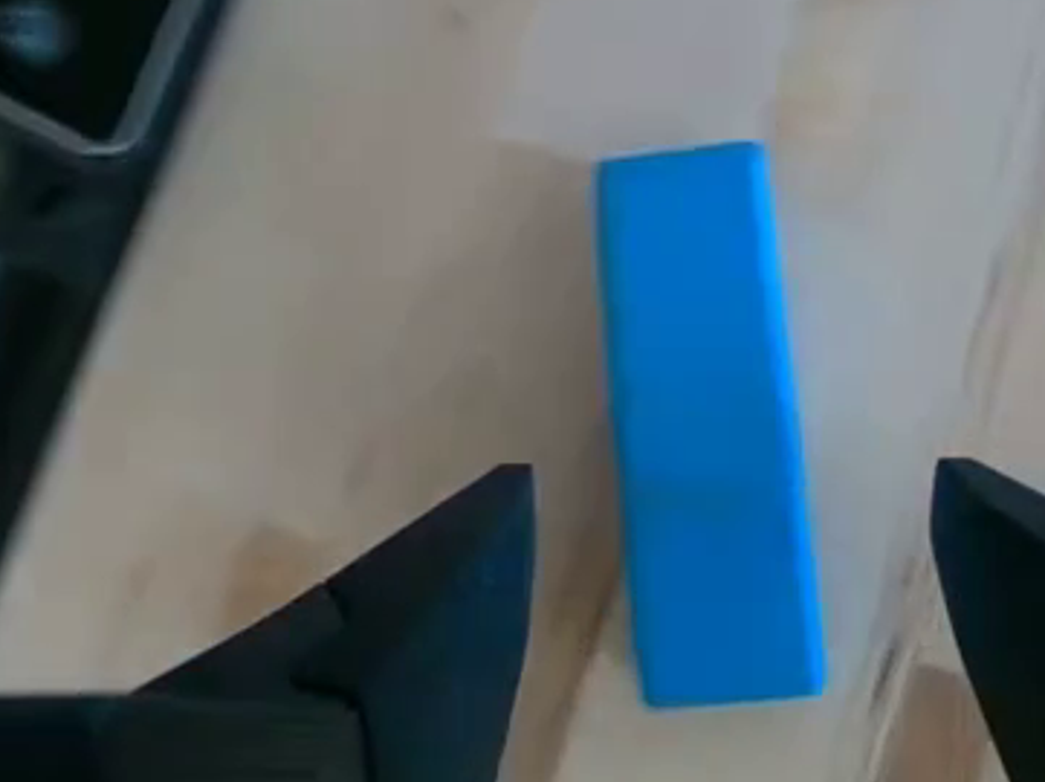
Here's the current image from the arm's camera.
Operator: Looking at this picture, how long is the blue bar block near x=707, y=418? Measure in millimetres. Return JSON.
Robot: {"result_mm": 77}
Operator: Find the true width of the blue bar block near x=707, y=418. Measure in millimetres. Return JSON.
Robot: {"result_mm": 26}
